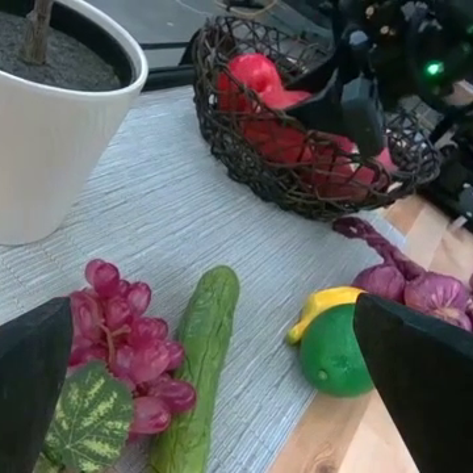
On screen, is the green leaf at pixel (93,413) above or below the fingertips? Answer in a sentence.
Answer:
In the picture, the green leaf at pixel (93,413) is below the fingertips.
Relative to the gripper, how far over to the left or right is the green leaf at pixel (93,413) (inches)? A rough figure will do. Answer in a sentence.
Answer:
The lateral shift required before the jaws line up with the green leaf at pixel (93,413) is 2 in to the left.
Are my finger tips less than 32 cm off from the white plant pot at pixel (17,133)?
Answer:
yes
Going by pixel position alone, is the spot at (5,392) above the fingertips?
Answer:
No.
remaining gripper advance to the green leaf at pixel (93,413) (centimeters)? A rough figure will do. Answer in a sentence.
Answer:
Moving straight along its axis, the tool tip reaches the level of the green leaf at pixel (93,413) after 6 cm.
